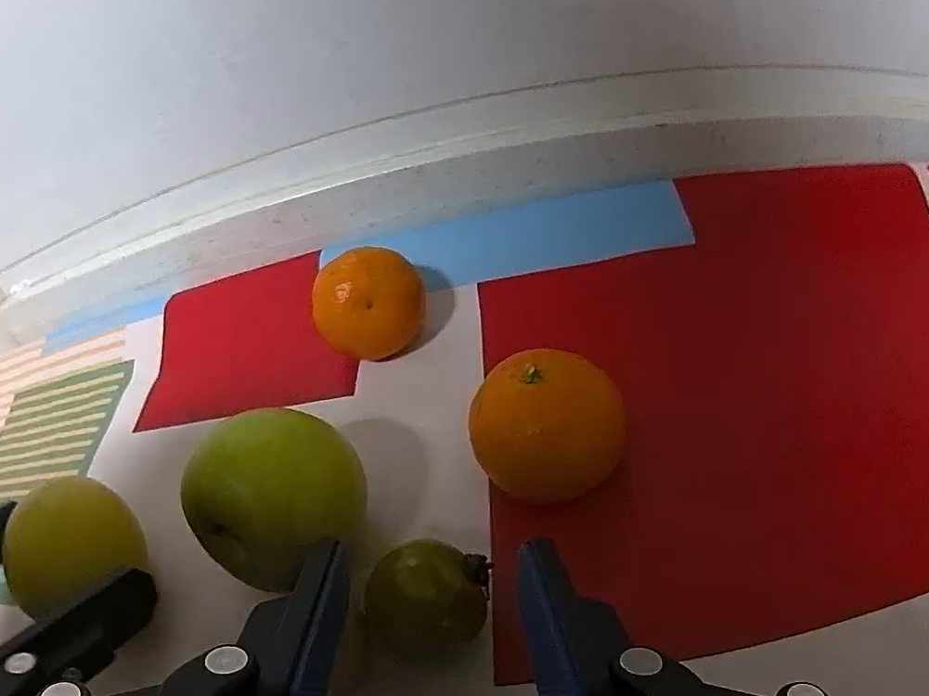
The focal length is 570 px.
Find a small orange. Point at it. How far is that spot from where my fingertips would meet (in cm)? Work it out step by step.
Where the fingertips would meet: at (436, 556), depth ~ 12.9 cm
Small orange: at (549, 411), depth ~ 13.6 cm
Ahead = object depth - fingertip depth = 13.6 - 12.9 = 0.7 cm
Right of the fingertips ~ 2.7 cm
Down from the fingertips ~ -3.3 cm
Distance = sqrt(ahead**2 + right**2 + down**2) = sqrt(0.7**2 + 2.7**2 + (-3.3)**2) = 4.3 cm
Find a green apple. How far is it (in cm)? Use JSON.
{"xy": [276, 483], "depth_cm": 12.7}
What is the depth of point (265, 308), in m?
0.244
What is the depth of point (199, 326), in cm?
25.0
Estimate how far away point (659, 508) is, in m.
0.141
